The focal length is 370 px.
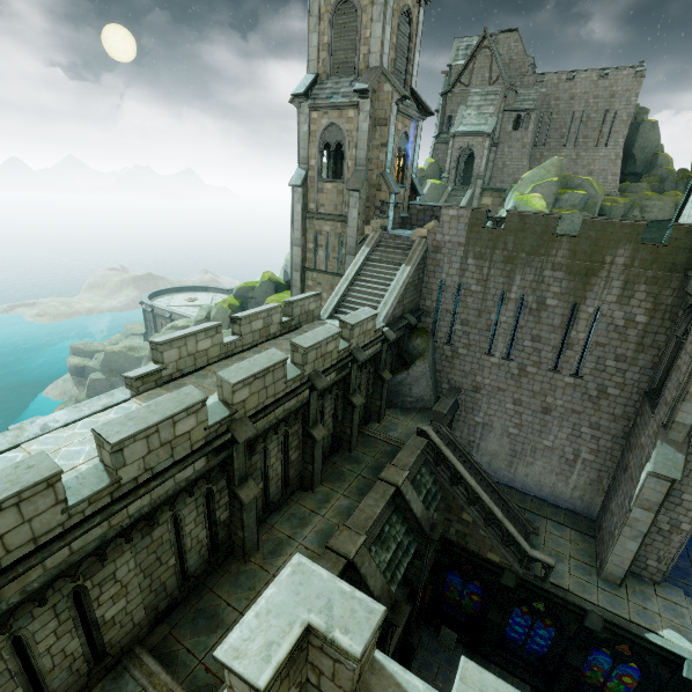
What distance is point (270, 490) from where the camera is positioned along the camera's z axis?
41.1 feet

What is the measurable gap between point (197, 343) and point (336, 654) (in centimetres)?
1039

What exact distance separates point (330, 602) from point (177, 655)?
7.77 m

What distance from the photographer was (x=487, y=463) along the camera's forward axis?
839 inches

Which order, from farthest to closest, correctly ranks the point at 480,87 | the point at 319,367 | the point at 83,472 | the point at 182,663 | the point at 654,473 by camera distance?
the point at 480,87 > the point at 654,473 > the point at 319,367 > the point at 182,663 > the point at 83,472

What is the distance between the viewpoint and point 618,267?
16111 millimetres

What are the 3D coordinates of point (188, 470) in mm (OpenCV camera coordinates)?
(-3743, 2953, 8786)

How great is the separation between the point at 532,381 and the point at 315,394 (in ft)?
41.2

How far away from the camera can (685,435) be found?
43.9 feet

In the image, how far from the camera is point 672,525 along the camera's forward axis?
14.9 meters

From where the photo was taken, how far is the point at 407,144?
2331cm

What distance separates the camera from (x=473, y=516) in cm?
1642

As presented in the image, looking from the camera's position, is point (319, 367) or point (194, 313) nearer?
point (319, 367)

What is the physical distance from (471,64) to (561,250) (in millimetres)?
40166

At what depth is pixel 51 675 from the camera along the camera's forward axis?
24.1ft

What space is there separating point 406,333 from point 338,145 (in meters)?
16.1

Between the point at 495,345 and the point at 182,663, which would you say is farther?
the point at 495,345

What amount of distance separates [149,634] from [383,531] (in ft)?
24.3

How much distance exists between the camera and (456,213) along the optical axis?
61.9 ft

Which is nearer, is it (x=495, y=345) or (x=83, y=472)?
(x=83, y=472)

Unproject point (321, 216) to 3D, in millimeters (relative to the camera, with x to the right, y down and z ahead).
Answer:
(-1583, -8189, 23588)

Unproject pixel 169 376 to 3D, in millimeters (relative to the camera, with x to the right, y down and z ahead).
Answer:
(-5589, 979, 11758)

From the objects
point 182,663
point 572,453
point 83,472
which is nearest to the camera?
point 83,472
